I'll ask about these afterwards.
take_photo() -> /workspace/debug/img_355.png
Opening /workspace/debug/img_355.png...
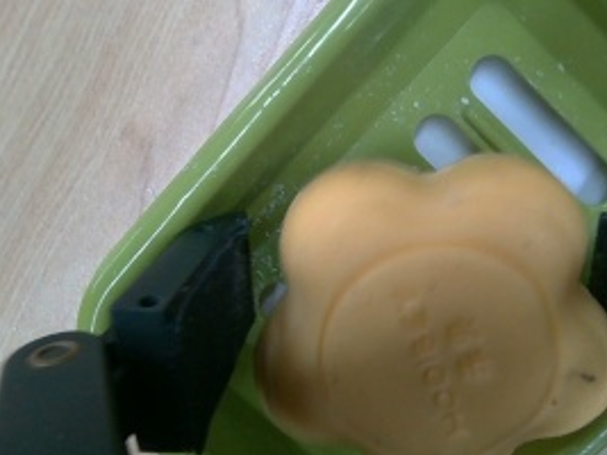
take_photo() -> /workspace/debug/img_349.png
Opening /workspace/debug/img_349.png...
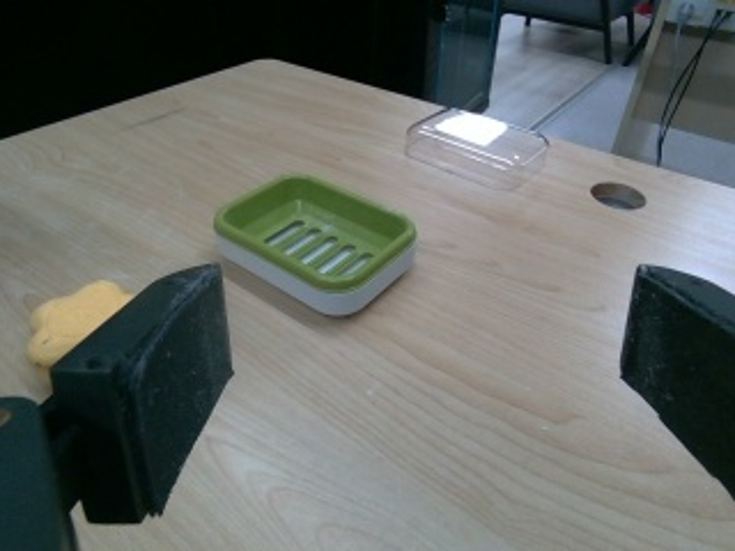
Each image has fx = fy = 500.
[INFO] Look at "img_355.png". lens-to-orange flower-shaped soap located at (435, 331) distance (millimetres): 65
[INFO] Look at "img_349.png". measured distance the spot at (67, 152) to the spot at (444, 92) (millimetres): 1753
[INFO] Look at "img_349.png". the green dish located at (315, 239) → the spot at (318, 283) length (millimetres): 78
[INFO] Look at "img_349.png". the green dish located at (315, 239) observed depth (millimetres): 380
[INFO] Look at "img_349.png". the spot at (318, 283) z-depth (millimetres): 310
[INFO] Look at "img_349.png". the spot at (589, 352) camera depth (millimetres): 303
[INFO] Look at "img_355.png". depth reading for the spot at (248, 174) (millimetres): 87
